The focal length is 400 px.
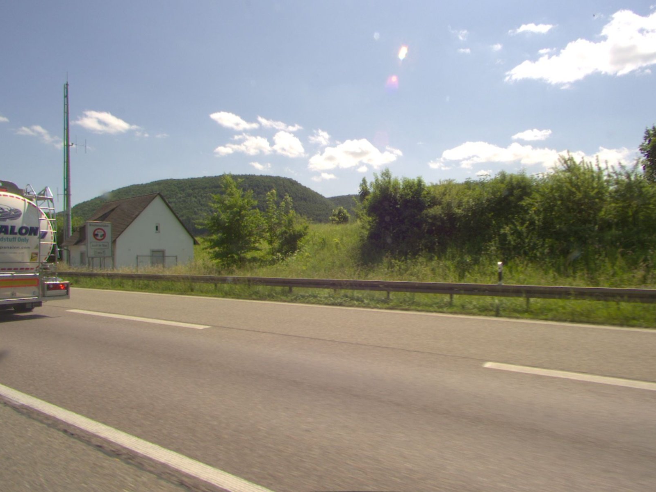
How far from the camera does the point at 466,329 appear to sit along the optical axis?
8.37m

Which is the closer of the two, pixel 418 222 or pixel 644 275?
pixel 644 275

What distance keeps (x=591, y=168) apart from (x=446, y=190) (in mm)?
5743

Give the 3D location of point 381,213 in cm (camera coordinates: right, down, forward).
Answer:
(254, -147, 1903)

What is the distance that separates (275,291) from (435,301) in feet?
19.8

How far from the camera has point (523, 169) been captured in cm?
1604

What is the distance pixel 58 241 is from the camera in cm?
1133

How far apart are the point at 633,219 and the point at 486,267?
5.36 m

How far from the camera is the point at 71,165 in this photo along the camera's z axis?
4530 centimetres

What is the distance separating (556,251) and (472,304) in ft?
17.4

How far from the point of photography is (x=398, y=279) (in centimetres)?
1442

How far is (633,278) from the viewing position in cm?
1148

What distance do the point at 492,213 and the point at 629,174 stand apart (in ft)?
15.8

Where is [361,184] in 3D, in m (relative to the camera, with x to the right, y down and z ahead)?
(2.95, -5.09, 34.48)

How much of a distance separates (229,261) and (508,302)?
1870 centimetres

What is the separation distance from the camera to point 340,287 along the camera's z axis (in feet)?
43.5

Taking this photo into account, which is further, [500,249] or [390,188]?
[390,188]

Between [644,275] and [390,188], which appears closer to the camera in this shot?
[644,275]

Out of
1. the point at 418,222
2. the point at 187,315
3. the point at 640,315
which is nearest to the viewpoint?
the point at 640,315

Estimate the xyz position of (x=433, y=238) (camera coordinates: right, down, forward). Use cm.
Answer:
(457, -30, 1708)

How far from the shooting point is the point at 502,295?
10303 mm

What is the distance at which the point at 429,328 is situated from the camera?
8630mm

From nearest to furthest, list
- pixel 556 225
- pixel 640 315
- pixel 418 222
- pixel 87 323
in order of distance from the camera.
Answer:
pixel 640 315, pixel 87 323, pixel 556 225, pixel 418 222
